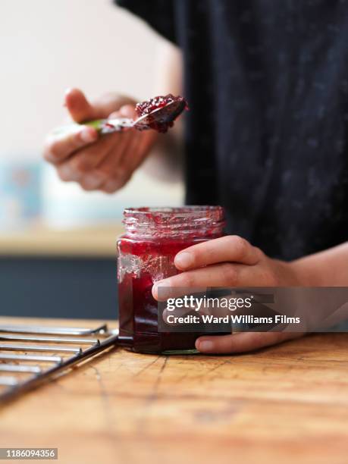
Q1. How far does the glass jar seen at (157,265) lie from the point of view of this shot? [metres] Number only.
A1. 0.63

